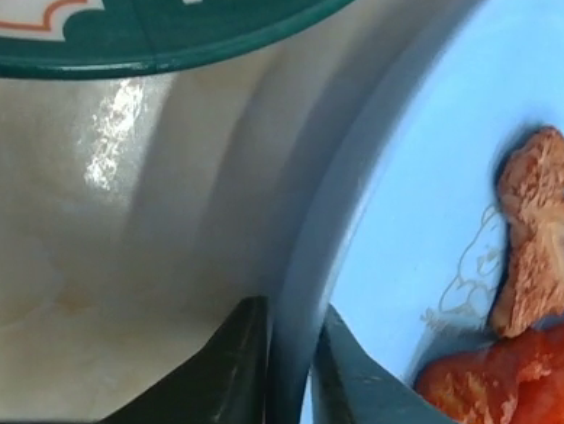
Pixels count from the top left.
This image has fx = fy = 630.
- Along the viewing direction, how far away is point (x=418, y=163)? A rough figure will do. Don't use digits.
- Sixteen centimetres
- please estimate depth for point (x=35, y=296)
A rough figure will do. Don't use digits.
- Twelve centimetres
- Estimate how far from the lens point (x=90, y=410) is. A rough figure will do. Don't use digits.
- Thirteen centimetres
- Say the depth of point (x=21, y=285). A rough figure will do. Don't use digits.
- Eleven centimetres
- how far away is point (x=171, y=151) from the camera in this shot
A rough figure will do. Don't use digits.
- Thirteen centimetres
- Guess how far point (x=313, y=254) is from the lens. A rough figure will do. Don't use digits.
- Twelve centimetres
